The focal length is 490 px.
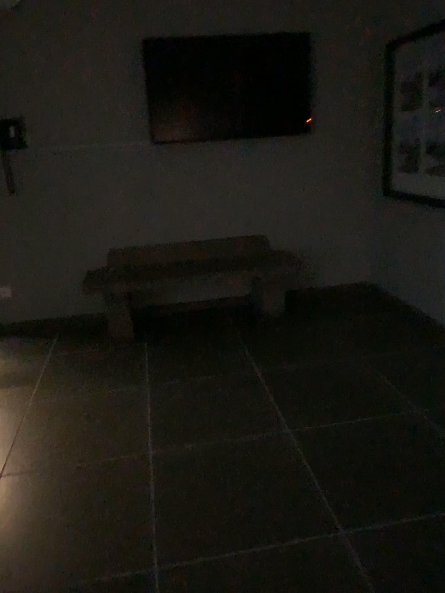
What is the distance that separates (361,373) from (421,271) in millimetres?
1093

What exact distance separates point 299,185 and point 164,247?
4.09 feet

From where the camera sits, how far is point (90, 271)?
4059 mm

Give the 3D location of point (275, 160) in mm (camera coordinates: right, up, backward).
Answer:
(447, 1072, -4051)

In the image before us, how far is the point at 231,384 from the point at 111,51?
8.46 ft

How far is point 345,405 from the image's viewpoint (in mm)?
2631

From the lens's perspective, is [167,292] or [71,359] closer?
[71,359]

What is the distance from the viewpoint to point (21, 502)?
2.09 metres

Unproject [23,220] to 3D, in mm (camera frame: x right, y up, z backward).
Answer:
(-1563, 551, -3877)

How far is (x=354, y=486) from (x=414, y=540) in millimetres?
320

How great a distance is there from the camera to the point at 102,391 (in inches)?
117

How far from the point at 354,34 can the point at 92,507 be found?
3765mm

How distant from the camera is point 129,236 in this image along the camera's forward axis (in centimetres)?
404

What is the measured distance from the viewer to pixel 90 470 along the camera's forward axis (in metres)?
2.25

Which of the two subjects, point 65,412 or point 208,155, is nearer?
point 65,412

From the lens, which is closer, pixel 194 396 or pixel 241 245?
pixel 194 396

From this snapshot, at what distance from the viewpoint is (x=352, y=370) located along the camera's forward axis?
3000mm

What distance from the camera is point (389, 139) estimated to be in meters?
3.84

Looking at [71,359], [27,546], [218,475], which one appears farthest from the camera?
[71,359]

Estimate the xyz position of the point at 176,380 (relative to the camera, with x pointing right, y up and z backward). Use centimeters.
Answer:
(-28, -56, -305)

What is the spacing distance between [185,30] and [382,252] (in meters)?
2.37

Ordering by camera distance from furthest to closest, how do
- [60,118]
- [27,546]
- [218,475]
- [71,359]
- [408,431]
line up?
[60,118], [71,359], [408,431], [218,475], [27,546]

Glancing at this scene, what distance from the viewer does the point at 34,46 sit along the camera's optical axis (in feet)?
11.6
